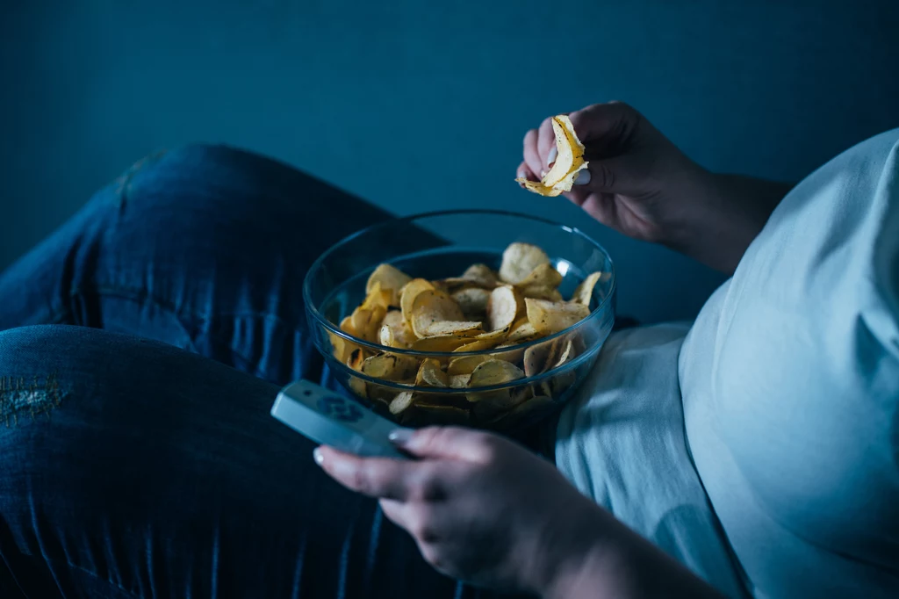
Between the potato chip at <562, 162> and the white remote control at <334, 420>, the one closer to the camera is the white remote control.
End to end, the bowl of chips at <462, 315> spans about 22.4 cm.
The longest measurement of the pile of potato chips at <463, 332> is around 17.6 cm.
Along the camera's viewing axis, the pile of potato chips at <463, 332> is 70.1 cm out.
